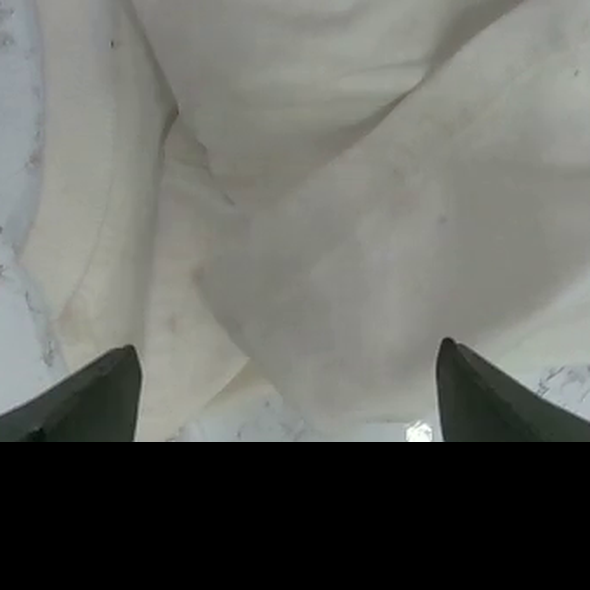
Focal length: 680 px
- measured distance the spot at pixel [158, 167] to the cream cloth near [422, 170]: 3 inches.
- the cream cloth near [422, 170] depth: 9 inches.
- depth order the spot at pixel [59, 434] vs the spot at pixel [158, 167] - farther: The spot at pixel [158, 167].
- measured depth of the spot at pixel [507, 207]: 9 inches.
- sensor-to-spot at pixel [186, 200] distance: 9 inches.
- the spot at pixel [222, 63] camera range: 8 inches.
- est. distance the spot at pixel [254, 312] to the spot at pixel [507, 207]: 4 inches.
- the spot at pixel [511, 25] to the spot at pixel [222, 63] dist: 4 inches.
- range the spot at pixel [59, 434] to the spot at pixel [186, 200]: 5 inches.
